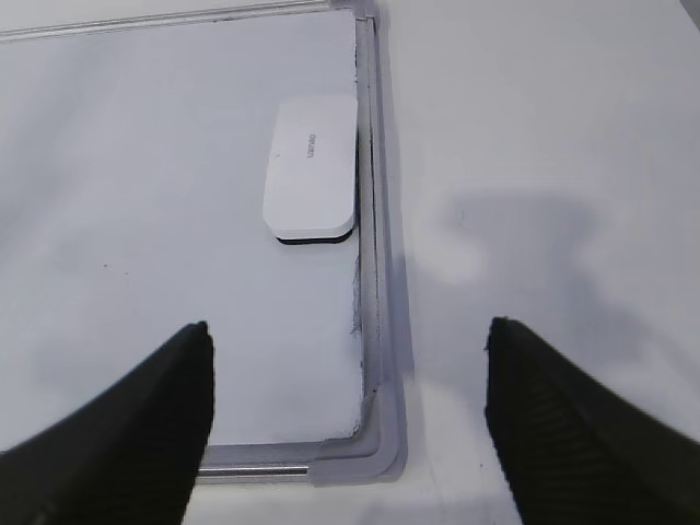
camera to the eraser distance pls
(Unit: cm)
37

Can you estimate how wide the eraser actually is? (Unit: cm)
6

